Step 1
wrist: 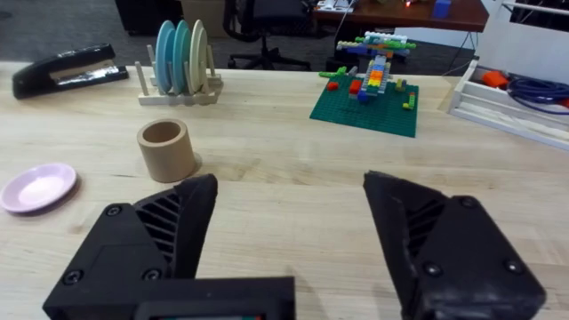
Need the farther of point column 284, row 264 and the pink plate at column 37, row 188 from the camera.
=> pink plate at column 37, row 188
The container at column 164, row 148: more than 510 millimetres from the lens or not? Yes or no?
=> No.
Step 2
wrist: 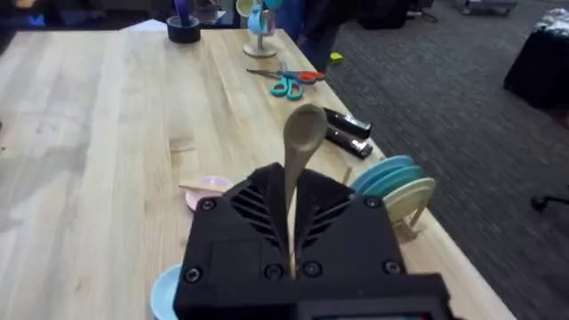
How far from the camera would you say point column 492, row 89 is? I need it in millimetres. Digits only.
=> 2887
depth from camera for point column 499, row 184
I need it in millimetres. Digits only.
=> 1938
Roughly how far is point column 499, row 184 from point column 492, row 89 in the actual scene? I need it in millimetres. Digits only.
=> 1337
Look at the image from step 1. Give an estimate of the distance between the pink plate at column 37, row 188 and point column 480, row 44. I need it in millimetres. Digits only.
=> 679
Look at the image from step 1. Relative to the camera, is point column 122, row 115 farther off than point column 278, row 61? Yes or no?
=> No.
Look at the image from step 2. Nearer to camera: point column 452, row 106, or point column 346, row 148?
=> point column 346, row 148
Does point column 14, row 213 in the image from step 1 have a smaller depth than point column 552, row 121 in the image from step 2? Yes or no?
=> Yes.
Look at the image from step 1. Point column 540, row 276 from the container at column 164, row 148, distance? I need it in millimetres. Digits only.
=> 405
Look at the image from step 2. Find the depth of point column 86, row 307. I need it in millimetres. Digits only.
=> 382
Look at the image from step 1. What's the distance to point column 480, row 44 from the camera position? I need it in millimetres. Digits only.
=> 542
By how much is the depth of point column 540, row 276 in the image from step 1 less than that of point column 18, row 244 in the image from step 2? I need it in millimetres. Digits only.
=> 122
